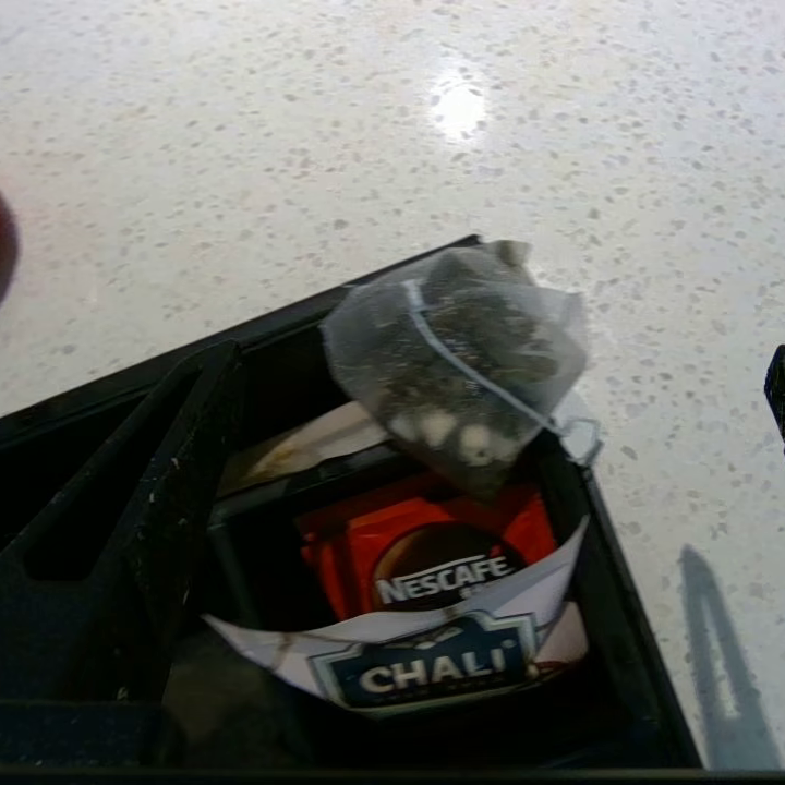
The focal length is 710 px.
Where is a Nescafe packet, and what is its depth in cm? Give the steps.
Pixel: (407, 546)
Edges: (318, 578), (543, 504)
Apparent size = sqrt((543 - 318)^2 + (578 - 504)^2) = 237 px
True size: about 5.7 cm
Distance from the camera = focal length * true size / apparent size = 710 * 5.7 / 237 = 17.1 cm
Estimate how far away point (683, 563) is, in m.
0.236
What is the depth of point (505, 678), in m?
0.174
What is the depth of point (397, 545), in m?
0.171
